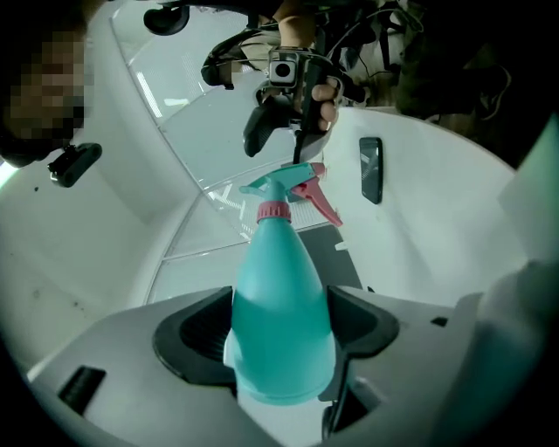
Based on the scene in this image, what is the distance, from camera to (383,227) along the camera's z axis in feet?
0.914

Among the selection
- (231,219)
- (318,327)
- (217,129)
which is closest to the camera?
(318,327)

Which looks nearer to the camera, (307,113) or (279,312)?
(279,312)

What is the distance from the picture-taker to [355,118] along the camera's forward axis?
238mm

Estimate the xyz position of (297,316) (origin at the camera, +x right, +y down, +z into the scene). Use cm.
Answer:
(1.3, 6.4, 7.9)

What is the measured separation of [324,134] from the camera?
12.8 centimetres

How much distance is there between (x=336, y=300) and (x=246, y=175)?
189.0 centimetres

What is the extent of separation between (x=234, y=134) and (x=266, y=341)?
1.911m

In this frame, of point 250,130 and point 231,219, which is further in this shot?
point 231,219

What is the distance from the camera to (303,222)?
0.858 m

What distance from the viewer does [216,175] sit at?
1.811 metres

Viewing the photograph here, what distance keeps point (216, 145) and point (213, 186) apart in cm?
61.8

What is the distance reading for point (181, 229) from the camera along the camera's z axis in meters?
1.388

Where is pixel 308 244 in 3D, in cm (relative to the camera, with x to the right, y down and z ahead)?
(16.4, 12.2, 70.9)

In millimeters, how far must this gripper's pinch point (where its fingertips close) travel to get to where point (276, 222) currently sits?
55

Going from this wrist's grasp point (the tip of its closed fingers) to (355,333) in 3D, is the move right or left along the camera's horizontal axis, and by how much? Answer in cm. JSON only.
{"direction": "right", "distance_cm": 4.4}

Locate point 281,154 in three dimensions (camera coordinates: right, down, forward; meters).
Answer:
(0.037, -0.932, 1.661)

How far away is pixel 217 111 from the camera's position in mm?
1219

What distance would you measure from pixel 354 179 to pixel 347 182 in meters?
0.059

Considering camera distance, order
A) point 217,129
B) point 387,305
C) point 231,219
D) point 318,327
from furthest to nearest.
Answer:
point 217,129 → point 231,219 → point 318,327 → point 387,305

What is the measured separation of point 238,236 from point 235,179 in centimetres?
114.6

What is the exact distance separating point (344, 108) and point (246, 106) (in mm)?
1543

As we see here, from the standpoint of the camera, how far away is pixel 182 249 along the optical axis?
3.695 ft

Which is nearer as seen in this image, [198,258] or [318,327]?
[318,327]

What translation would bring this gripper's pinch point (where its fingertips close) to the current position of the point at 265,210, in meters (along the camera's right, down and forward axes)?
(-0.021, -0.064, 0.010)

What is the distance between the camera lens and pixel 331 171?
1.825 ft

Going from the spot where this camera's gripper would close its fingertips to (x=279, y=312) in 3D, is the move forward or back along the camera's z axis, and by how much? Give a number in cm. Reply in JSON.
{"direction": "back", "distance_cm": 2.9}
